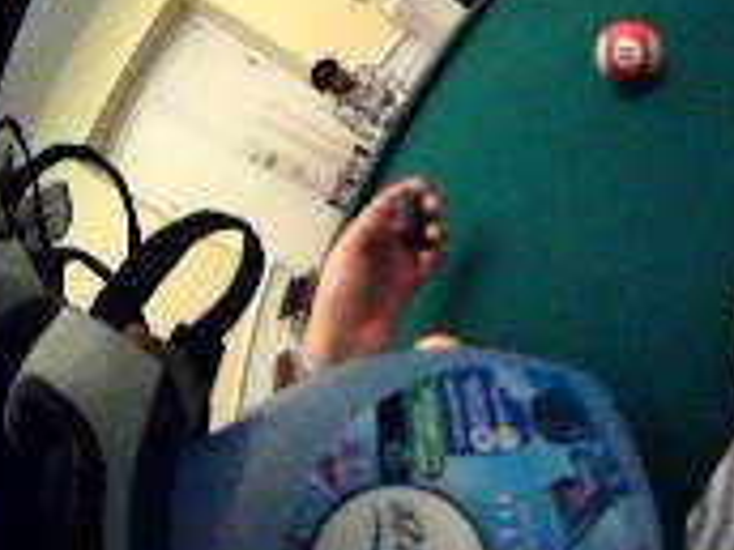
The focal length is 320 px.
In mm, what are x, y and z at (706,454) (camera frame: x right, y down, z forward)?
(134, 90, 78)

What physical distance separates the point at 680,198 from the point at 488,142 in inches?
11.98

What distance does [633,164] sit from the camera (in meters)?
0.165

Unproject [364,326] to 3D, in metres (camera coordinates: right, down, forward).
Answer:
(-0.003, 0.044, 0.289)

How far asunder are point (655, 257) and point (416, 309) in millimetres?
276

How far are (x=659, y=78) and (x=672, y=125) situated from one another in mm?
63

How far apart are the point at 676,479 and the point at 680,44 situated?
12.95 inches

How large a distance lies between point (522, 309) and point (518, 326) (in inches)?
0.54

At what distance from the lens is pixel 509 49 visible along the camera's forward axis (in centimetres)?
47.7

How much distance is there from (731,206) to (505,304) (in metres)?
0.179

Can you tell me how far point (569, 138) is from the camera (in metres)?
0.243

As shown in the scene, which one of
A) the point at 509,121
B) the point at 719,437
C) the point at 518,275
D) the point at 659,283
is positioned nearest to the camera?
the point at 719,437

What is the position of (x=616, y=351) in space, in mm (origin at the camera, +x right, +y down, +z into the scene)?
(132, 48, 141)

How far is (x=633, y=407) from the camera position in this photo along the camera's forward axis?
121mm

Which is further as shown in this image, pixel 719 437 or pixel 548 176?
pixel 548 176

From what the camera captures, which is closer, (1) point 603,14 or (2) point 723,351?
(2) point 723,351

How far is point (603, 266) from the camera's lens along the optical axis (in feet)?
0.548

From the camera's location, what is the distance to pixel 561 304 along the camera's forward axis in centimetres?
19.0

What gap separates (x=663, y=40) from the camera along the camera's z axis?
154mm

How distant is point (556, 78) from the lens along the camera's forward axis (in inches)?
11.73

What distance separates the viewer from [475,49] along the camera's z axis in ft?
2.249

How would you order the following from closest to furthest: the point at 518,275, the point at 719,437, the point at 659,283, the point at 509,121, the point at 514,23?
the point at 719,437 → the point at 659,283 → the point at 518,275 → the point at 509,121 → the point at 514,23

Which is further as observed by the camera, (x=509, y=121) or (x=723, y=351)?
(x=509, y=121)
